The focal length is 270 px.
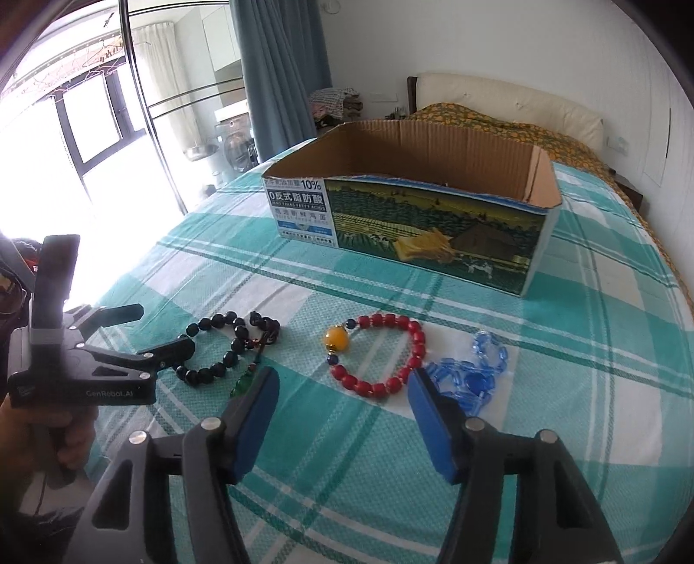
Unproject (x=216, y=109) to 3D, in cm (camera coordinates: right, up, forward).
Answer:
(-133.7, 202.7, 207.2)

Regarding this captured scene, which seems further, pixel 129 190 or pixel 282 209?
pixel 129 190

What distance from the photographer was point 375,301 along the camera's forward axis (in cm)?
21.8

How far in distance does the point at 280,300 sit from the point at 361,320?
0.081m

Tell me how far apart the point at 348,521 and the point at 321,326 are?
0.468 feet

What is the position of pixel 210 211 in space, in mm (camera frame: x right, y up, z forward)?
(-240, 161, 424)

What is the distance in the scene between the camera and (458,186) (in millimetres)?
336

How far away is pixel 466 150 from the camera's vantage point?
0.956 ft

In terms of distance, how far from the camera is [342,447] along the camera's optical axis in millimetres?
141

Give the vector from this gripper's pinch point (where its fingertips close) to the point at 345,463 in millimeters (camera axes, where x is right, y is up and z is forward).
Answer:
(1, -58, 5)

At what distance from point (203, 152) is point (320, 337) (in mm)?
3040

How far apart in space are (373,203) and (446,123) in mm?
1902

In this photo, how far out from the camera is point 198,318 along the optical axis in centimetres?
23.5

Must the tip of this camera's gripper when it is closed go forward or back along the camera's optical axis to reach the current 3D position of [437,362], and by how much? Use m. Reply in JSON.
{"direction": "forward", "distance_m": 0.039}

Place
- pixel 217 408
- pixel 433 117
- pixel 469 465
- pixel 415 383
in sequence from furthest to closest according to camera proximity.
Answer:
pixel 433 117 > pixel 217 408 > pixel 415 383 > pixel 469 465

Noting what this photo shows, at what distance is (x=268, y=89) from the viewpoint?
129.6 cm

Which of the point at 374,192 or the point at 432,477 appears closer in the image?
the point at 432,477

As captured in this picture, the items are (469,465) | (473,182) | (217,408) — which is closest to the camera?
(469,465)

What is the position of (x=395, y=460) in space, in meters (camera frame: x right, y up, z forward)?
(0.031, -0.091, 0.131)

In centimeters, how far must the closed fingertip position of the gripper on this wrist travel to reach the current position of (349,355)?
5.7

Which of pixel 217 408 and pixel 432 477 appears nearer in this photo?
pixel 432 477

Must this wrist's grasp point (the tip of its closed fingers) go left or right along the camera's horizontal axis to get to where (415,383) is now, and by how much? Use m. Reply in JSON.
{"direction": "right", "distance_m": 0.029}

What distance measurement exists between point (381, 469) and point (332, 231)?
0.704 ft

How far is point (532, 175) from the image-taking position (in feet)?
0.812

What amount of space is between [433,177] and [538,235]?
239 mm

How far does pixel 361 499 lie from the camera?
11.7 cm

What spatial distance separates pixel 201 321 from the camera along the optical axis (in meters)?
0.218
